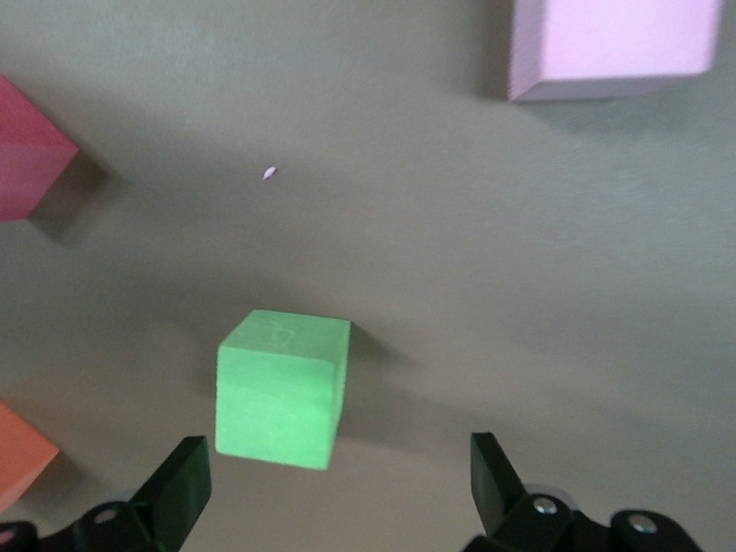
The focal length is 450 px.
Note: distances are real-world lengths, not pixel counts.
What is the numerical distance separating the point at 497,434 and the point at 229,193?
8.55 inches

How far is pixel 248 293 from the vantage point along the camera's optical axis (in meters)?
0.27

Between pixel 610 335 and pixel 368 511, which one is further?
pixel 368 511

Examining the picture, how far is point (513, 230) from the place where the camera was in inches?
9.68

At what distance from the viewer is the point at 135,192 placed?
26.2 centimetres

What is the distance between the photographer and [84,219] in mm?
269

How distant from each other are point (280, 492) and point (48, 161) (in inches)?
9.77

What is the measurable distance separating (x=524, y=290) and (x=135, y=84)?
9.80 inches

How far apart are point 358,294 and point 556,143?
0.446 ft

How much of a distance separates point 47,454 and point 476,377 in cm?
29.1

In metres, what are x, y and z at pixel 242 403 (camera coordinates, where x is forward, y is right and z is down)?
(0.207, -0.060, 0.058)

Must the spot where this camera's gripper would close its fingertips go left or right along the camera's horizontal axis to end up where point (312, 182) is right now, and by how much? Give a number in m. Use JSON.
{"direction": "left", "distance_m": 0.022}

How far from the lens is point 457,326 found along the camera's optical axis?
262 millimetres

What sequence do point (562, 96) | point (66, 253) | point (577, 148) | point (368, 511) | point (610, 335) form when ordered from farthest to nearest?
point (368, 511)
point (66, 253)
point (610, 335)
point (577, 148)
point (562, 96)

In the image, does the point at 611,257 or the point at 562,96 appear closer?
the point at 562,96

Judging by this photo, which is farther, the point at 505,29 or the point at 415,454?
the point at 415,454

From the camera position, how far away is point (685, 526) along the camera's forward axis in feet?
0.91

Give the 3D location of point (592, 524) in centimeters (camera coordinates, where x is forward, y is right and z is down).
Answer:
(10.5, 5.3, 5.9)

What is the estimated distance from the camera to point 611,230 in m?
0.24

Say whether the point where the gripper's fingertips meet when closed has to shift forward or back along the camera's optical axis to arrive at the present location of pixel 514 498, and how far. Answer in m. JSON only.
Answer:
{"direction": "back", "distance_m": 0.051}

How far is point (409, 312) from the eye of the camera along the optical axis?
0.26 meters

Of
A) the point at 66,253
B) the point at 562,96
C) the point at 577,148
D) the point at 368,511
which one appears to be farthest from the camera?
the point at 368,511

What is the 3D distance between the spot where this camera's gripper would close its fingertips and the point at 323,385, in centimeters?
4.1

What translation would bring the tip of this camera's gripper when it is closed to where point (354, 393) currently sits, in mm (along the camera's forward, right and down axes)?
(114, 1, 13)

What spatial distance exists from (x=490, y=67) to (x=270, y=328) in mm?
179

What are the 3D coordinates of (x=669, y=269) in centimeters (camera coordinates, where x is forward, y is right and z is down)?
(24.2, 16.4, -0.4)

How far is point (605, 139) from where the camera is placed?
0.757 feet
